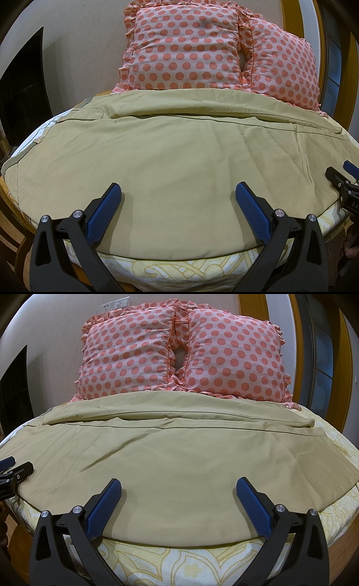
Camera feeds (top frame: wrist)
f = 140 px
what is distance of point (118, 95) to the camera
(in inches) Maybe 15 inches.
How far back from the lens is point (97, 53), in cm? That's 50 centimetres.
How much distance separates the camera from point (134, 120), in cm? The depth is 23 centimetres.
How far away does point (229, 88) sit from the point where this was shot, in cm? Close to 41 centimetres.
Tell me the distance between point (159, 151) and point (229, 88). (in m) About 0.37 metres.
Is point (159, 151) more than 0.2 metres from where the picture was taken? no
